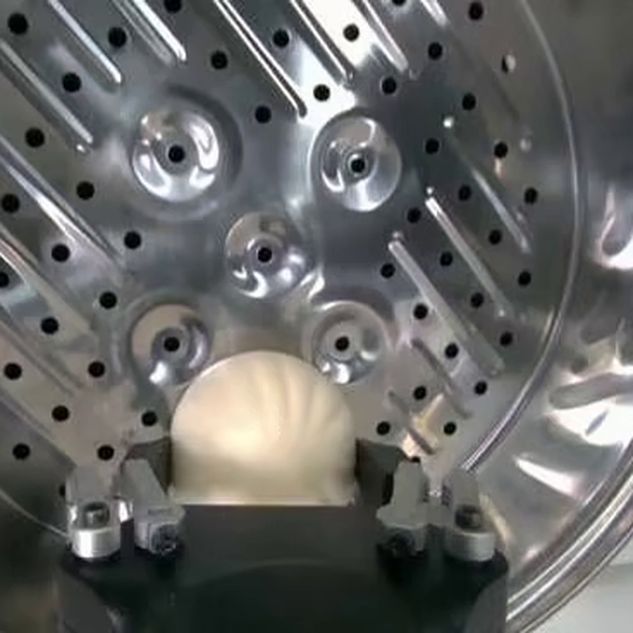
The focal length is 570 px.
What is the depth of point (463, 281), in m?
0.245
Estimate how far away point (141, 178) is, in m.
0.213
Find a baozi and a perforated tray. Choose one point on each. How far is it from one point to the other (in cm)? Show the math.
Baozi: pixel (257, 430), depth ≈ 21.9 cm
Perforated tray: pixel (265, 260), depth ≈ 23.0 cm
Gap in the image plane ≈ 6.6 cm
Depth gap = 23.0 - 21.9 = 1.1 cm
Distance = sqrt(gap in the image plane^2 + depth gap^2) = sqrt(6.6^2 + 1.1^2) = 6.7 cm
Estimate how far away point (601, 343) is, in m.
0.234
